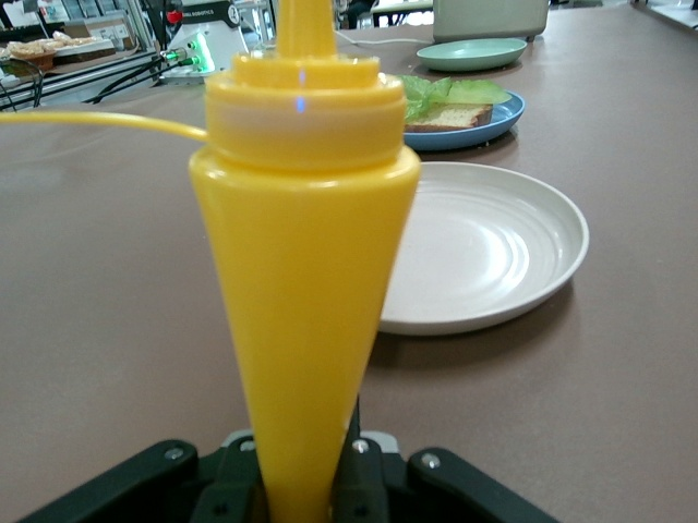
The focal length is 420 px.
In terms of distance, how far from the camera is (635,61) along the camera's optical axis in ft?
2.246

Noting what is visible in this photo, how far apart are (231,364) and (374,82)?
0.195 metres

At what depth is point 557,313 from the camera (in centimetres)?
23.3

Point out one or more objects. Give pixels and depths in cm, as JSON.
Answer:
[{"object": "bottle", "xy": [305, 272], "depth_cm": 7.0}]

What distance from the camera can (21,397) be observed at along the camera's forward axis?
22.7 cm

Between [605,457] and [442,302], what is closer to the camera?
[605,457]

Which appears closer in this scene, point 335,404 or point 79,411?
point 335,404

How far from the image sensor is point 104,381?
229 millimetres

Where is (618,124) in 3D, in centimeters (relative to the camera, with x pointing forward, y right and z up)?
(45.8, 29.3, 15.2)

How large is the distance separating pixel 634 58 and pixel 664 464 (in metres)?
0.770

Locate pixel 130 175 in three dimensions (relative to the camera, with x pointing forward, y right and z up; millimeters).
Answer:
(493, -260, 103)

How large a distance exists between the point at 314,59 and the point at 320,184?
0.020 m

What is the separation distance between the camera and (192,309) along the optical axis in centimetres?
27.2

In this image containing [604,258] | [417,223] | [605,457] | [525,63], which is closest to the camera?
[605,457]

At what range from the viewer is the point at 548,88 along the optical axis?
1.991 feet

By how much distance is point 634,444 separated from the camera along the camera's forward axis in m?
0.168

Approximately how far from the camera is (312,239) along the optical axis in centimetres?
6.7

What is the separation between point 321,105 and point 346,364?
4.9 centimetres
